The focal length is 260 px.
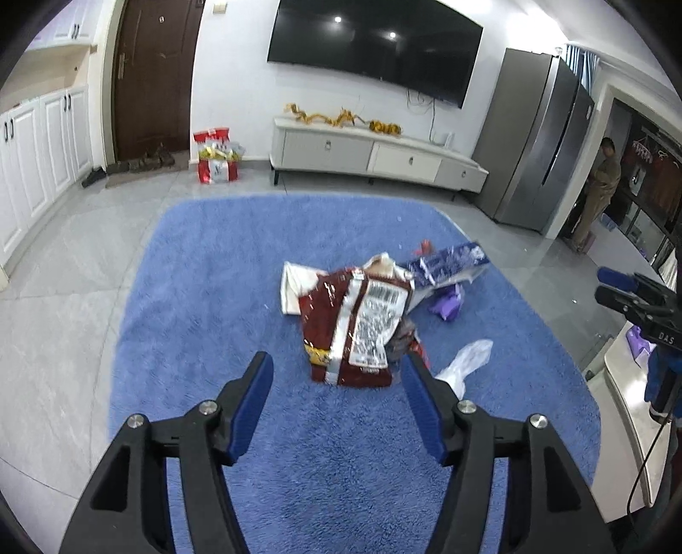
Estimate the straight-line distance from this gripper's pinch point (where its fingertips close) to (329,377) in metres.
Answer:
0.104

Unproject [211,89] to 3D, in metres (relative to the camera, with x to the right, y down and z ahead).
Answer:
(-0.825, -1.294, 1.202)

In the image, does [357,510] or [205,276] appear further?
[205,276]

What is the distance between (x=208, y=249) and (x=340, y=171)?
1.524 meters

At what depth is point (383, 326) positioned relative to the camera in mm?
236

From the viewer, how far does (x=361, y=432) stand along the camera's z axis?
0.647 ft

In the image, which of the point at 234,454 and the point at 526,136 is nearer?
the point at 234,454

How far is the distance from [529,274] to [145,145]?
11.020 feet

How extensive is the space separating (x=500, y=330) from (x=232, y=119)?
186.4 cm

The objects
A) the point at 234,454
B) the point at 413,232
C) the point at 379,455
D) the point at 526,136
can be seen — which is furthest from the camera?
the point at 526,136

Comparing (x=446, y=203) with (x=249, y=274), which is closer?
(x=249, y=274)

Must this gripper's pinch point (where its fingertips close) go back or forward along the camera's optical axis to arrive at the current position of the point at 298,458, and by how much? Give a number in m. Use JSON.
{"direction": "forward", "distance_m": 0.041}

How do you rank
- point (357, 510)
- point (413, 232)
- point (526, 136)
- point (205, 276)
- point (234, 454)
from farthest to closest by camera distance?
point (526, 136), point (413, 232), point (205, 276), point (357, 510), point (234, 454)

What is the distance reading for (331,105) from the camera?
1514 millimetres

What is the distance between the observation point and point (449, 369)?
0.762 feet

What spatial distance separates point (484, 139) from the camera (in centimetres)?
188.8

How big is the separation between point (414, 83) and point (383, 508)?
219.7cm

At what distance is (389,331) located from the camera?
235 mm

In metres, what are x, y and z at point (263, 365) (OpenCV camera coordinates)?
(-0.031, 0.033, 0.103)

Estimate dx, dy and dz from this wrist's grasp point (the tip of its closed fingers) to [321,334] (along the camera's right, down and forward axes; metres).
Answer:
(-0.014, 0.008, 0.100)

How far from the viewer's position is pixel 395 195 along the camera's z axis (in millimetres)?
1829

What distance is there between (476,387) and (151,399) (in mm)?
325

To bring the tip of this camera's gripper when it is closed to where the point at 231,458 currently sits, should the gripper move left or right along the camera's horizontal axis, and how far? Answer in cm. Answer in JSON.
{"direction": "left", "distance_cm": 3.1}

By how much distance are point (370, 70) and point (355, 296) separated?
1.861 meters

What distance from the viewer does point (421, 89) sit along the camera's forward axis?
4.900 feet

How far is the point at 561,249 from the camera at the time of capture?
85.90 inches

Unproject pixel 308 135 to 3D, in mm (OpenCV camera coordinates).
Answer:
(-175, -925, 1400)
